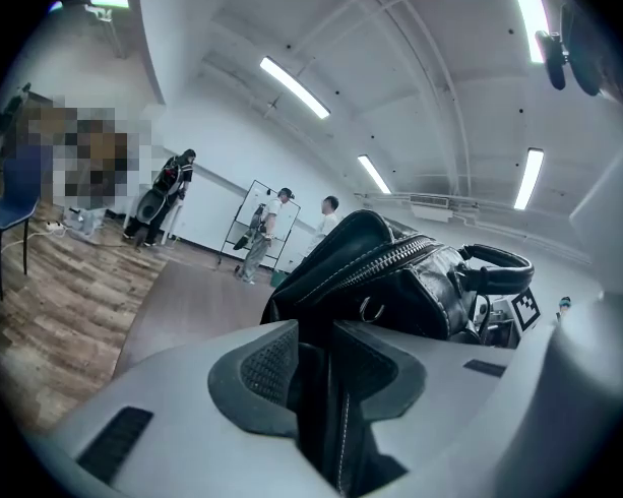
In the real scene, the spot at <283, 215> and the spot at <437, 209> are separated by 3.42 m, point to point.
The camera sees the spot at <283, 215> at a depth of 3.33 m.
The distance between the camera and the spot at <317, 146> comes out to 3.13 m.
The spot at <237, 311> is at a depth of 0.34 m.
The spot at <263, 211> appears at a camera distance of 2.42 m.
